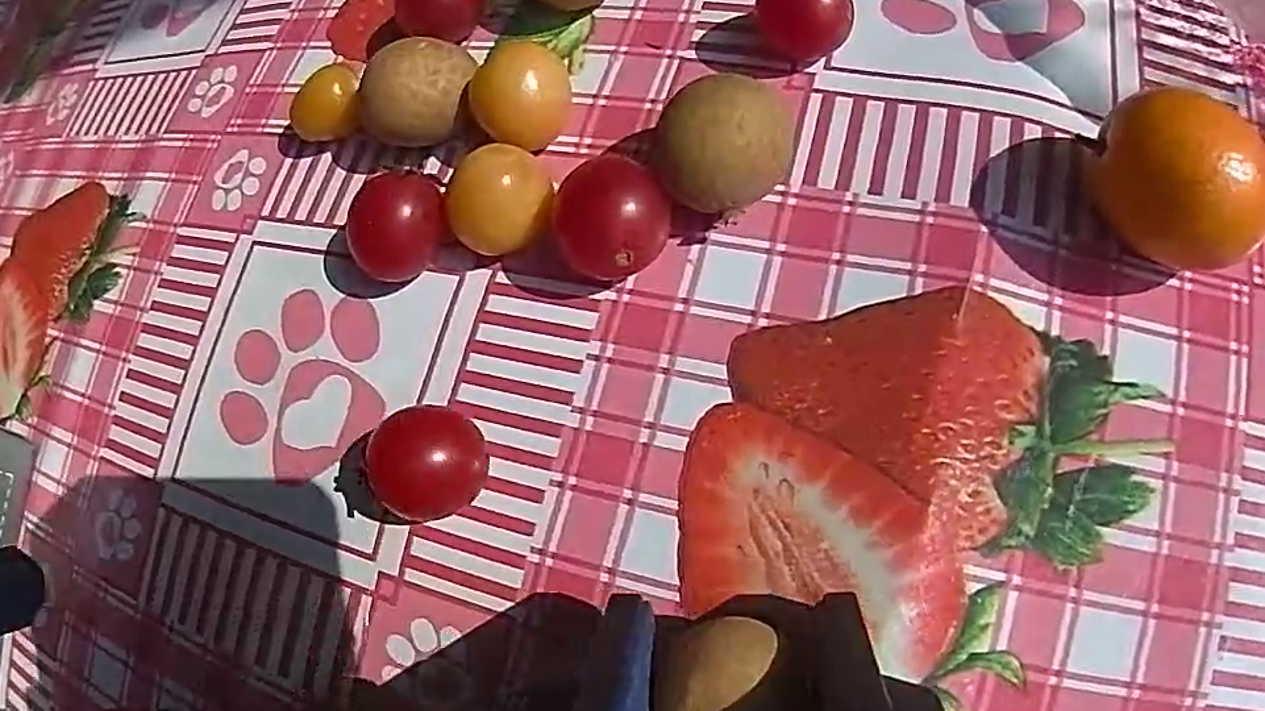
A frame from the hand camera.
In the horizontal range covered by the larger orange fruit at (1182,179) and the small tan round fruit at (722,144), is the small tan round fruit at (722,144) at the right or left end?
Left
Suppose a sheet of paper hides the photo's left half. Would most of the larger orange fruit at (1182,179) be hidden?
No
